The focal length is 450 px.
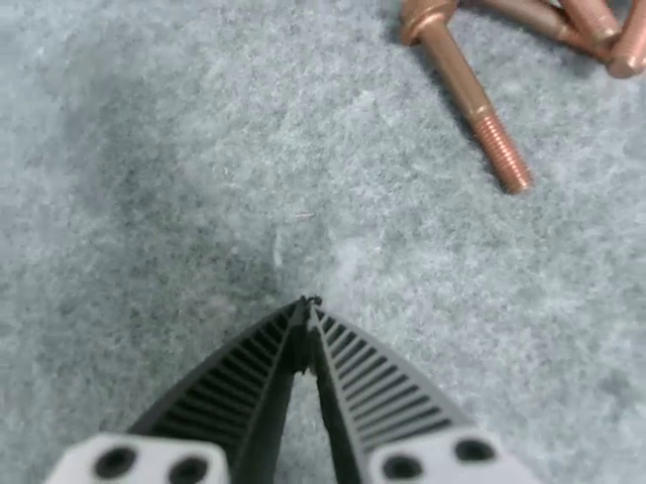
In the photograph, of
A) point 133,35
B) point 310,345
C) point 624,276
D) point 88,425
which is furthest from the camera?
point 133,35

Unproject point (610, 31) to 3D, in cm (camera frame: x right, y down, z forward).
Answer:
(9.4, -6.8, 14.9)

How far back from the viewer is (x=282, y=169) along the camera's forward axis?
6.77 inches

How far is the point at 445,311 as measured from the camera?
15.5 centimetres

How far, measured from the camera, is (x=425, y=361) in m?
0.15

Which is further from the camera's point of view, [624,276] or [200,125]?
[200,125]

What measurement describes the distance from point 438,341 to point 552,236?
51 millimetres

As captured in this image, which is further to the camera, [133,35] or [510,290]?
[133,35]

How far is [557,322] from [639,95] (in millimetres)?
81

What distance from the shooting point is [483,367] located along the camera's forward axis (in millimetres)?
151

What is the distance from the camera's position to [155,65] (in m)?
0.19

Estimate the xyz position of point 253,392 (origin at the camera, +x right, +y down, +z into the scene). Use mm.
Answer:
(-15, 32, 96)

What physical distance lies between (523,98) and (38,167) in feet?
0.62

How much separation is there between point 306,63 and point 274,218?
62 millimetres

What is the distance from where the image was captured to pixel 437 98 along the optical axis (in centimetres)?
16.7

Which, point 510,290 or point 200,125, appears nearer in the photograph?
point 510,290

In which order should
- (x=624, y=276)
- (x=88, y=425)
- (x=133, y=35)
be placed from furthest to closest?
(x=133, y=35)
(x=88, y=425)
(x=624, y=276)

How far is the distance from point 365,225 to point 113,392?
111 mm

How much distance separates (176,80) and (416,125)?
0.10 m

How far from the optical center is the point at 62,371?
0.562ft

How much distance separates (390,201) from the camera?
0.539 feet

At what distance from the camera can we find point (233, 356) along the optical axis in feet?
0.35

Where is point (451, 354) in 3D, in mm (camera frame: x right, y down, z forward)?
(43, 38, 153)
